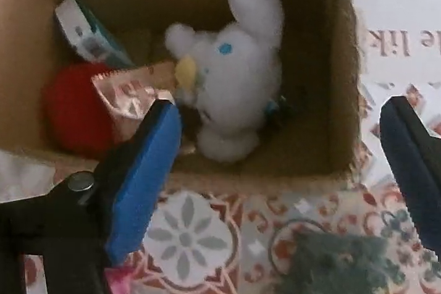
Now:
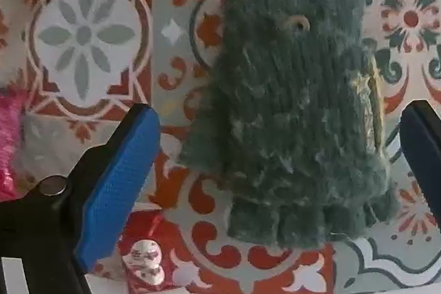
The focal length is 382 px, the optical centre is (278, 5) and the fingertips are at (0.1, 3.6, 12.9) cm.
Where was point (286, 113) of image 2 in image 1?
out of view
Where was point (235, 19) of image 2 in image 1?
[305, 252]
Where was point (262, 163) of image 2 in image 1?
out of view
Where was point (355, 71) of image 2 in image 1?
[378, 288]
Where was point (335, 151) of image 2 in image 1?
out of view
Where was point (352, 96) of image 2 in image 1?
out of view
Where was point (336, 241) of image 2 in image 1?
out of view
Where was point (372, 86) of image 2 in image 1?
out of view
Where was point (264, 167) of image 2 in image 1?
out of view
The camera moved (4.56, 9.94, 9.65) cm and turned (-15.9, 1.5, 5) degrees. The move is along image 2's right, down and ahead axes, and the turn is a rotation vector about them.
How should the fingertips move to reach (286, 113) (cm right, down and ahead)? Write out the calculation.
In image 1: out of view, so can't triangulate
Depth ~ 15.8 cm
Right of the camera = (x - centre x) * depth / focal length = (286 - 278) * 15.8 / 382 = 0.3 cm
Down from the camera = (y - centre y) * depth / focal length = (113 - 5) * 15.8 / 382 = 4.5 cm
Offset = (right, down, depth) - fingertips = (0.3, 4.5, 15.8) - (0.1, 3.6, 12.9) = (0.2, 0.9, 2.9) cm
Would closing now pinch that exact spot? no
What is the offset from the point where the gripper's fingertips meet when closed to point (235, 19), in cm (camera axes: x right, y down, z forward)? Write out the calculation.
In image 1: (305, 252)
Lens distortion: too large to triangulate
Depth ~ 17.9 cm
Right of the camera = (x - centre x) * depth / focal length = (235 - 278) * 17.9 / 382 = -2.0 cm
Down from the camera = (y - centre y) * depth / focal length = (19 - 5) * 17.9 / 382 = 0.7 cm
Offset = (right, down, depth) - fingertips = (-2.0, 0.7, 17.9) - (0.1, 3.6, 12.9) = (-2.1, -2.9, 5.0) cm
Would closing now pinch that exact spot? no
